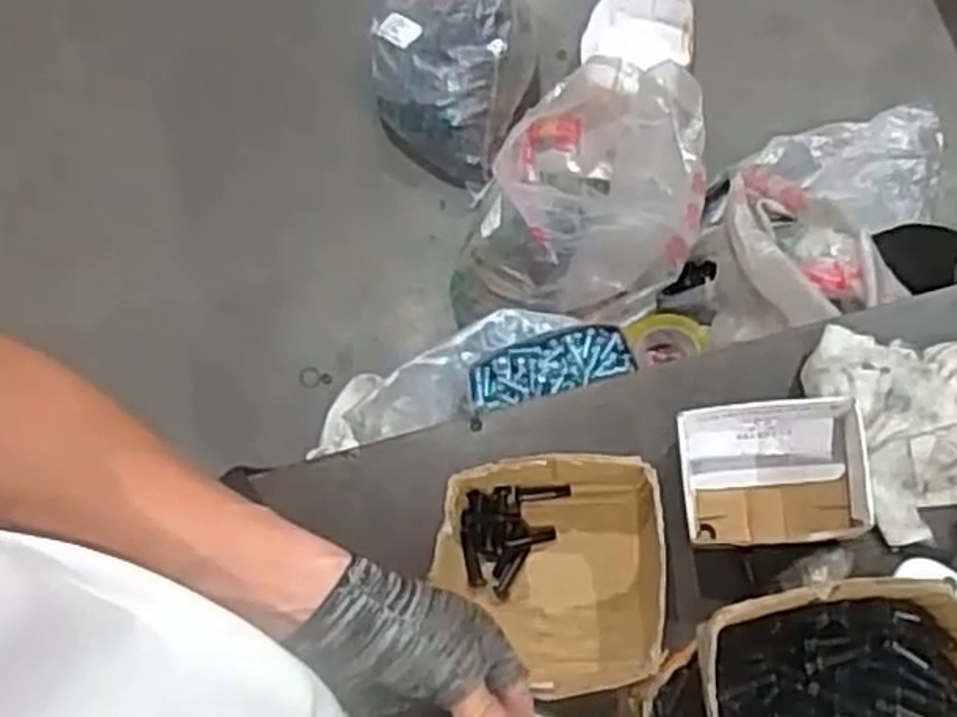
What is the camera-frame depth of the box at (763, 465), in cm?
65.0
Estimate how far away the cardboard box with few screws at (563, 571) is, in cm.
63.8
